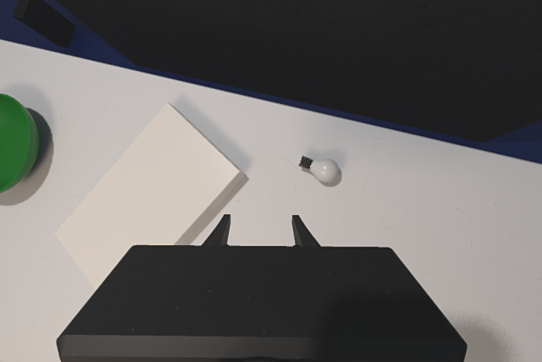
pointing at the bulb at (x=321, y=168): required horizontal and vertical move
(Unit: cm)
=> Relative to where the gripper currently aims, the bulb at (x=321, y=168) lies 6.3 cm to the right and 0.5 cm up.
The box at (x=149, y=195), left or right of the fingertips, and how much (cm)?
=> In the left-right direction, the box at (x=149, y=195) is displaced from the claw by 13.6 cm to the left.
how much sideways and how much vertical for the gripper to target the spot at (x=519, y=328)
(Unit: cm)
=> The gripper is lined up with the spot at (x=519, y=328) once it moves 24.5 cm to the right and 12.7 cm down.
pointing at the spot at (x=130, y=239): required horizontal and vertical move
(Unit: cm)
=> Lining the jaws up with the spot at (x=130, y=239) requires a translation of 15.8 cm to the left and 8.7 cm down.
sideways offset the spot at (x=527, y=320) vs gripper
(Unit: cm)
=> Centering the tool tip on the spot at (x=527, y=320) calls for a sideways translation of 25.2 cm to the right.
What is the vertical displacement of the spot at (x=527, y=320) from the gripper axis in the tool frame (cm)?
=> In the tool frame, the up-or-down offset from the tool line to the spot at (x=527, y=320) is 11.9 cm down.
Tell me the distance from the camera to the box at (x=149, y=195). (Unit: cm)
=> From where the picture was taken, the box at (x=149, y=195) is about 29.9 cm away.
